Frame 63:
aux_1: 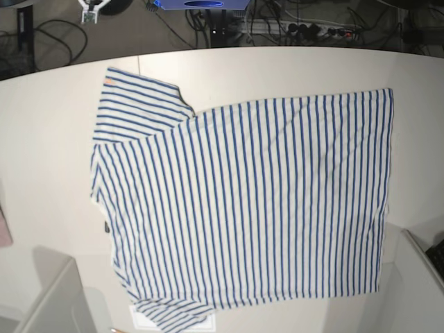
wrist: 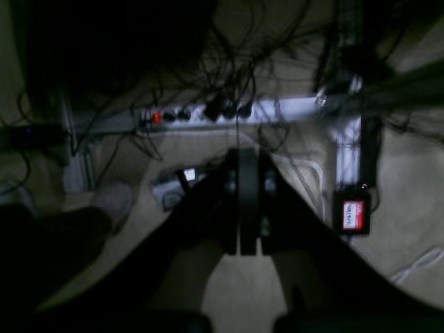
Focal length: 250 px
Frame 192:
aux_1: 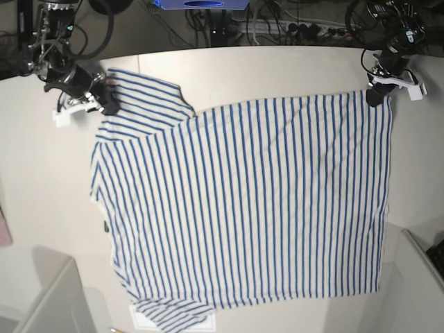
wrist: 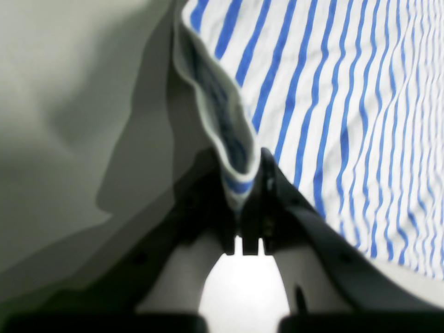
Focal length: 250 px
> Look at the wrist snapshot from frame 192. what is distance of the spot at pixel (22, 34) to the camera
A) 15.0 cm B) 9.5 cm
B) 9.5 cm
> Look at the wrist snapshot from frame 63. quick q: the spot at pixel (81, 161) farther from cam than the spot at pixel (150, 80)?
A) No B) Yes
B) Yes
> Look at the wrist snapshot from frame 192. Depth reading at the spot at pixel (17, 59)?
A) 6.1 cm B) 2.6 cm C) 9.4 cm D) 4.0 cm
C) 9.4 cm
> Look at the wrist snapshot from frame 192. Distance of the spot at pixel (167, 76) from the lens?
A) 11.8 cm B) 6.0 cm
A) 11.8 cm
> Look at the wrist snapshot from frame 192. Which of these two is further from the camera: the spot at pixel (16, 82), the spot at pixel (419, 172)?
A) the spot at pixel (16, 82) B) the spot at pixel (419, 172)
B) the spot at pixel (419, 172)
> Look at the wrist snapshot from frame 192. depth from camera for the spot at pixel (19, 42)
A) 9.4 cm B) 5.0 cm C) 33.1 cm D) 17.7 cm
A) 9.4 cm
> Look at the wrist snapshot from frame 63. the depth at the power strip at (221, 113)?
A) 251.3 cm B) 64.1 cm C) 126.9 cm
B) 64.1 cm
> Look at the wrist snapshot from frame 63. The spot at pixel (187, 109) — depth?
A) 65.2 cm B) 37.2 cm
A) 65.2 cm
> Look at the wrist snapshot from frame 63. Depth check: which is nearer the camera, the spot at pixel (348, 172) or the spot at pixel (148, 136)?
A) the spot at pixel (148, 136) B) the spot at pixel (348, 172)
B) the spot at pixel (348, 172)
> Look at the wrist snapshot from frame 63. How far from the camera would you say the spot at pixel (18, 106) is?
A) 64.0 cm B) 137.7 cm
A) 64.0 cm
